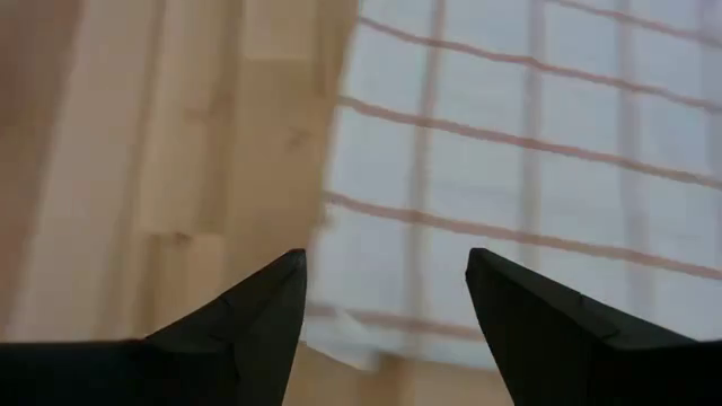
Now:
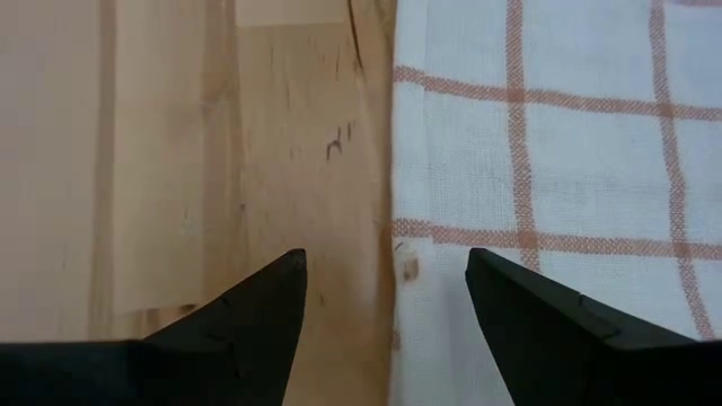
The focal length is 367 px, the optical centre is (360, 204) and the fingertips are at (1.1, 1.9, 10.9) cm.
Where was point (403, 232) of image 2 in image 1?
[329, 201]
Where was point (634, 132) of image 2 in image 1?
[503, 155]
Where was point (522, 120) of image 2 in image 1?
[427, 139]
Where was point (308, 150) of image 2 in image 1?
[277, 142]
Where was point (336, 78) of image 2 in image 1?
[302, 96]
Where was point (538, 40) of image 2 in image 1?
[447, 86]
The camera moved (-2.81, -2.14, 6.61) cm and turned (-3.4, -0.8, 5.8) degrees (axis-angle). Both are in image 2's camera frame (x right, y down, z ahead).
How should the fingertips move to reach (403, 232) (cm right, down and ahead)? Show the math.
In image 1: (329, 201)
Lens distortion: small
Corrected for the turn = (329, 201) rotated by (3.4, 0.8, -5.8) degrees = (333, 182)
Shift in x = 333 - 403 = -70 px
Pixels from centre = 333 - 360 = -27 px
Depth = (focal length * move right - pixels from centre * move ahead) / shift = (367 * (-2.81) - (-27) * 6.61) / (-70) = (-1031.27 - (-178.47)) / (-70) = -852.8 / (-70) = 12.2 cm
Right of the camera = (x - centre x) * depth / focal length = (403 - 360) * 12.2 / 367 = 1.4 cm
Down from the camera = (y - centre y) * depth / focal length = (232 - 204) * 12.2 / 367 = 0.9 cm
From the fingertips = (right, down, depth) - fingertips = (1.4, 0.9, 12.2) - (1.1, 1.9, 10.9) = (0.3, -1.0, 1.3) cm
If I closed now, would that point be between the fingertips? no
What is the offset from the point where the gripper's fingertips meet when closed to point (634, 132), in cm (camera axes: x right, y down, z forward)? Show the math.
In image 1: (503, 155)
Lens distortion: small
Corrected for the turn = (503, 155) rotated by (3.4, 0.8, -5.8) degrees = (504, 118)
Shift in x = 504 - 634 = -130 px
Pixels from centre = 504 - 360 = 144 px
Depth = (focal length * move right - pixels from centre * move ahead) / shift = (367 * (-2.81) - 144 * 6.61) / (-130) = (-1031.27 - 951.84) / (-130) = -1983.11 / (-130) = 15.3 cm
Right of the camera: about 11.6 cm
Down from the camera: about -3.0 cm
From the fingertips = (right, down, depth) - fingertips = (11.6, -3.0, 15.3) - (1.1, 1.9, 10.9) = (10.5, -4.9, 4.4) cm
If I closed now, would that point be between the fingertips? no
